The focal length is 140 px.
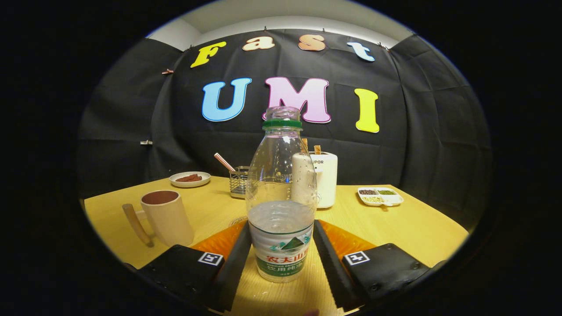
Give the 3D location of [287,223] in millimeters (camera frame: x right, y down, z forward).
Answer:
(2, 55, 106)

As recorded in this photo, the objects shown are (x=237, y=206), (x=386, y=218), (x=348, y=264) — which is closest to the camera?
(x=348, y=264)

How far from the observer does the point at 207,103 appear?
0.720m

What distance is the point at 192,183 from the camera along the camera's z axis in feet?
1.591

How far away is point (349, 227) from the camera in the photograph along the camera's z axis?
268 millimetres

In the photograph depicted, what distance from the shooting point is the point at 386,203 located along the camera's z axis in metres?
0.341

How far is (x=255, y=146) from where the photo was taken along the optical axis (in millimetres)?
716

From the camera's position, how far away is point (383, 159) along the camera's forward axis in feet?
2.160

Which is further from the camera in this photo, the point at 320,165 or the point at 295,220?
the point at 320,165

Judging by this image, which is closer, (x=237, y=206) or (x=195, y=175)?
(x=237, y=206)

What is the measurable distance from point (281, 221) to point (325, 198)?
264 millimetres

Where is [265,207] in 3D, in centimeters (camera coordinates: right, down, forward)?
(-1.5, 4.0, 10.8)

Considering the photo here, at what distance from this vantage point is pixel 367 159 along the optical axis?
2.193ft

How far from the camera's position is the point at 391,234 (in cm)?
20.7

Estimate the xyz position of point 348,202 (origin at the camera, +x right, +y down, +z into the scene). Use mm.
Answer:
(199, 138, 405)

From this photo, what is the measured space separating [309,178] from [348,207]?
32.8 centimetres

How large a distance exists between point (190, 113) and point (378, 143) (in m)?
1.150

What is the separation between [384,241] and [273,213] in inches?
10.17

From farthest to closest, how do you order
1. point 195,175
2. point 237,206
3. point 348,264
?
point 195,175 → point 237,206 → point 348,264

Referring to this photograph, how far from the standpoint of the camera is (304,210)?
111mm

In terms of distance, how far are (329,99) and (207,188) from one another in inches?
29.18

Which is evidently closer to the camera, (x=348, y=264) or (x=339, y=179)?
(x=348, y=264)

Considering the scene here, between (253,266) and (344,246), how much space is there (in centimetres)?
15.1
